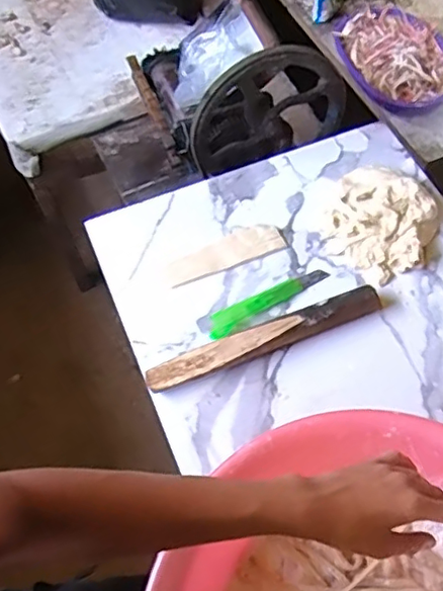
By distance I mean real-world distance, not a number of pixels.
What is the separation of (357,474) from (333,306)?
0.29 metres

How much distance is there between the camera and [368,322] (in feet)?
2.49

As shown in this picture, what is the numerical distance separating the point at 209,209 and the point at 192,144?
0.15m

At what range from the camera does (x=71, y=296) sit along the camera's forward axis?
1786 mm

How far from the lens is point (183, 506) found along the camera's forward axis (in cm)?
44.2

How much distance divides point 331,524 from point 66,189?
1251mm

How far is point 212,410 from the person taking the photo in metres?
0.72

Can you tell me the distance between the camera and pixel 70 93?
4.718 feet

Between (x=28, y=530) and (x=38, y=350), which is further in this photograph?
(x=38, y=350)

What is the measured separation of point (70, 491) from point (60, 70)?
49.85 inches

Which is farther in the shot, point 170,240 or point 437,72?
point 437,72

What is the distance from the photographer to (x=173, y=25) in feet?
5.04

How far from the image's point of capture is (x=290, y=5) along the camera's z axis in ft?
4.88

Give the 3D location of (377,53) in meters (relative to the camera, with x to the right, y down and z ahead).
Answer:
(0.327, -0.500, 1.261)

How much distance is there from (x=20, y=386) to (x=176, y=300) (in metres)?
1.08

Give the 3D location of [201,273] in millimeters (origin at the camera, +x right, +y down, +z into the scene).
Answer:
(-25, -28, 822)

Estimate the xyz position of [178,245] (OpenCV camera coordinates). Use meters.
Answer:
(-0.058, -0.068, 0.852)

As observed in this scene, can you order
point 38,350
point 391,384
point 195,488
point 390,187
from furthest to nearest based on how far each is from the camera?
point 38,350 → point 390,187 → point 391,384 → point 195,488

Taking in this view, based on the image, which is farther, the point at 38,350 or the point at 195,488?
the point at 38,350

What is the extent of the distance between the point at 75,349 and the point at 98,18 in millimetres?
862

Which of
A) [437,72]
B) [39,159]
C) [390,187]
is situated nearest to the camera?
[390,187]

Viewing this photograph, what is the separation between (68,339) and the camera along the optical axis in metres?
1.75

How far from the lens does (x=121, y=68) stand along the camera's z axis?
4.704 ft
